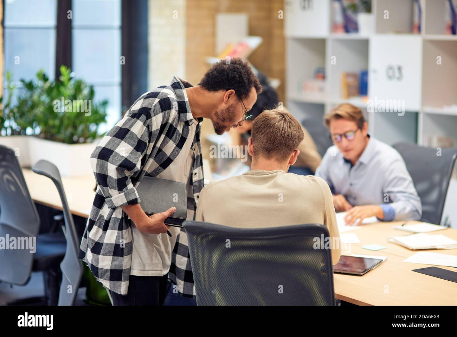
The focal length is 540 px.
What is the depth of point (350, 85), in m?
4.816
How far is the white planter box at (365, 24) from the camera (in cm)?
441.8
